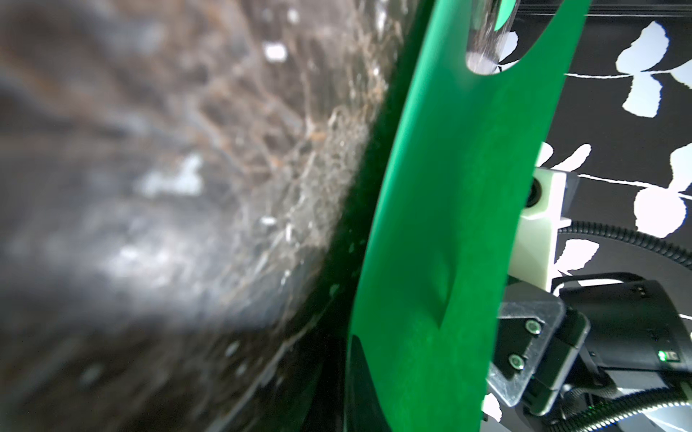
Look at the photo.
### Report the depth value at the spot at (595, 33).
Estimated at 51.3 centimetres.

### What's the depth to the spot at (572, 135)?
That's 53.1 centimetres.

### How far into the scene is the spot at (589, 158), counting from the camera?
I'd say 52.0 centimetres.

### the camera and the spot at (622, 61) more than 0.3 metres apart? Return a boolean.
true

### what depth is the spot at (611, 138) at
About 50.4 centimetres from the camera.

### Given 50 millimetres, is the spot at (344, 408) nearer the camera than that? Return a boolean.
false

